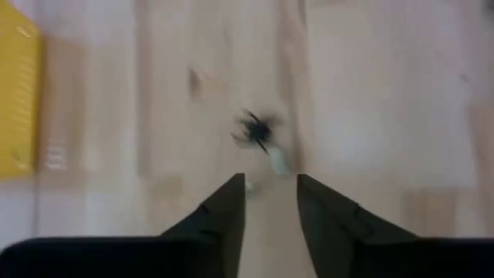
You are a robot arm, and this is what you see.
<question>what's the x/y/z offset of the black spider from the fingertips in inches? camera axes: x forward, y right, z down</question>
<answer>[2.4, -0.2, -1.0]</answer>
